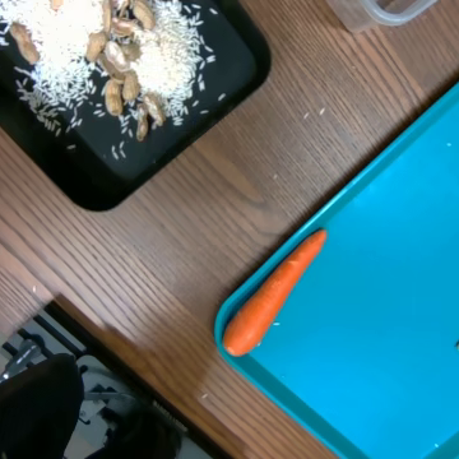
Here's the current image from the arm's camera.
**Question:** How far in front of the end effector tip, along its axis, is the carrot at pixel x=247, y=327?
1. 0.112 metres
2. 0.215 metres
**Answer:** 2

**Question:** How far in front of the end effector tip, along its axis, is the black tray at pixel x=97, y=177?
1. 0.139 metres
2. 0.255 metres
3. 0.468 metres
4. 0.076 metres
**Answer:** 2

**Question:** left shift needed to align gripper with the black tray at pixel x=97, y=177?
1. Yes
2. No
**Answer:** 1

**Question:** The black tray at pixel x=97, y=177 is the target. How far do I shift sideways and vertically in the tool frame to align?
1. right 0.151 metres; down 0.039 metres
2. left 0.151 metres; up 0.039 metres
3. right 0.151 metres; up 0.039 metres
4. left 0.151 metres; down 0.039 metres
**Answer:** 4

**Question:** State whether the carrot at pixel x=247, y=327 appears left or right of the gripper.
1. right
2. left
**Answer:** 2

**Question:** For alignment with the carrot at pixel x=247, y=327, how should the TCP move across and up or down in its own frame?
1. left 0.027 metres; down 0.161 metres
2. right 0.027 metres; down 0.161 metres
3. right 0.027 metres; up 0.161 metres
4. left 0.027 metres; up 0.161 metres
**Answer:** 1

